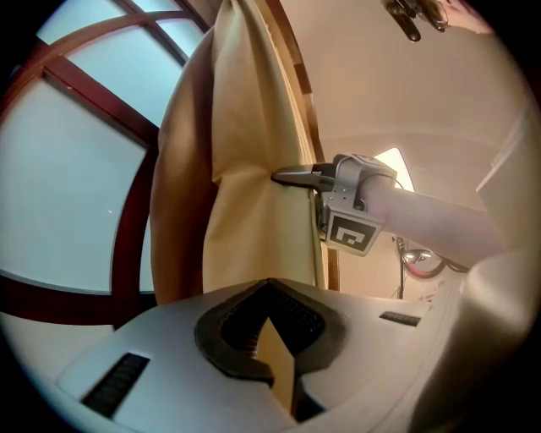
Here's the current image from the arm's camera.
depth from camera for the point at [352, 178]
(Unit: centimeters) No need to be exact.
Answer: 13 cm.
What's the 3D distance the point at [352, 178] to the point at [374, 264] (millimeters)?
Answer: 1277 mm.
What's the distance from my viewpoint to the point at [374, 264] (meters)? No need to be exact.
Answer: 0.91 m.
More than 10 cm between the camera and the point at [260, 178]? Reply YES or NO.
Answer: YES.
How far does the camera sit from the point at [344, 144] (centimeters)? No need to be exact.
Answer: 136 cm.
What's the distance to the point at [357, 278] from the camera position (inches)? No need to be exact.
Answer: 36 in.
